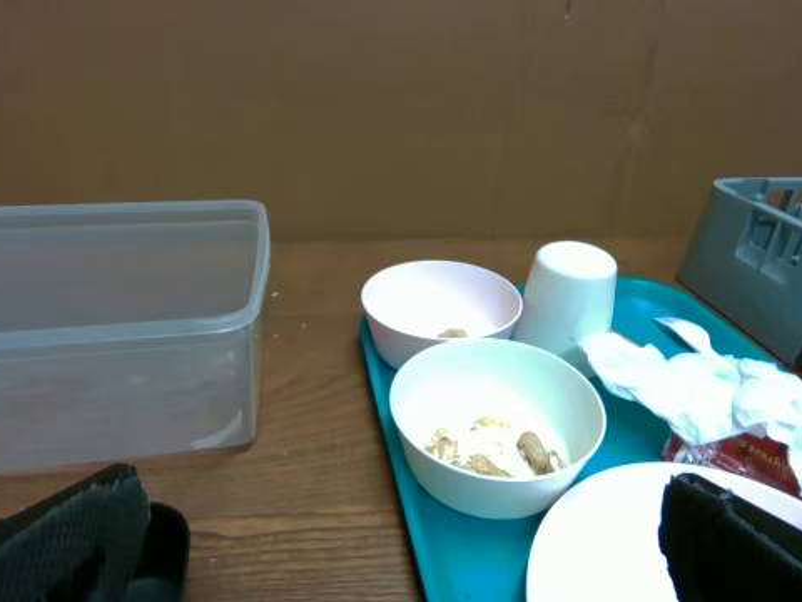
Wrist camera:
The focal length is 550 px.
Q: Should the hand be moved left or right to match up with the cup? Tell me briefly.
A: From what I can see, right.
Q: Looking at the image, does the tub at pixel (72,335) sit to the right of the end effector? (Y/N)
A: N.
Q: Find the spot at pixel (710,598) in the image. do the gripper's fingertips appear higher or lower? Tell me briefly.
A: The gripper's fingertips are higher in the image.
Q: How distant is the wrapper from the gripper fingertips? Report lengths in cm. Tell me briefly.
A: Around 27.9 centimeters to the wrapper.
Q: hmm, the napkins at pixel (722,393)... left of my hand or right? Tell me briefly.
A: Right, I think.
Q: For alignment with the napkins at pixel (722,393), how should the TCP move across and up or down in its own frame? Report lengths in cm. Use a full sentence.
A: It's 18.8 centimeters right and 11.6 centimeters down in the gripper's frame.
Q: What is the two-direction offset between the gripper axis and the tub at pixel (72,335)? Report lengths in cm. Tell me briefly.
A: Shift 16.3 centimeters left and 5.8 centimeters down.
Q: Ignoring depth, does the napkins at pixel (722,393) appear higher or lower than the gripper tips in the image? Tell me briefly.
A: In the image, the napkins at pixel (722,393) appears higher than the gripper tips.
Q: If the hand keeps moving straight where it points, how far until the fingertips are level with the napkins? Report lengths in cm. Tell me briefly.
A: Estimated 19.3 centimeters.
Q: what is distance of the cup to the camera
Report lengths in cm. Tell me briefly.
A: I'd say 37.5 centimeters.
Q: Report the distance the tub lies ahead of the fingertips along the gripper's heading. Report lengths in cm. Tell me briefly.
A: Close to 15.9 centimeters.
